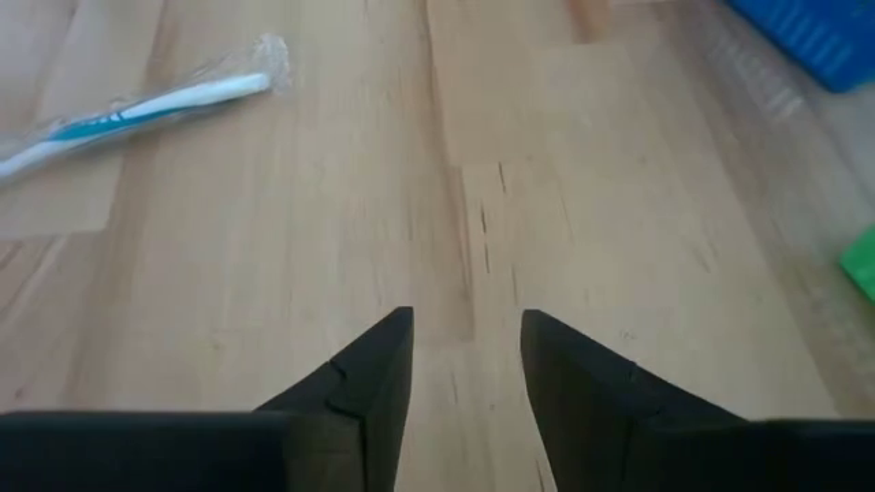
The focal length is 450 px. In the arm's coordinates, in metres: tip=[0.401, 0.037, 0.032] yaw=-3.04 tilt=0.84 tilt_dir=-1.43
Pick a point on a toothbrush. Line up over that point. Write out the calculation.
Toothbrush: at (86, 130)
Going straight down, the gripper lands at: (471, 366)
Gap right in the picture ≈ -0.157 m
Gap up in the picture ≈ 0.094 m
Picture right, in the arm's axes = (cos(yaw), sin(yaw)) = (cos(-3.04), sin(-3.04)) = (-0.995, -0.101)
Picture up, in the arm's axes = (-sin(yaw), cos(yaw)) = (0.101, -0.995)
Move = gap right × picture right + gap up × picture up = -0.157 × (-0.995, -0.101) + 0.094 × (0.101, -0.995) = (0.166, -0.078) m
New position = tip + move = (0.401, 0.037) + (0.166, -0.078) = (0.567, -0.041) m
Distance to move = √(0.166² + (-0.078)²) = 0.183 m
Lined up before moving (within 0.02 m)? 0.183 ≥ 0.02, so no
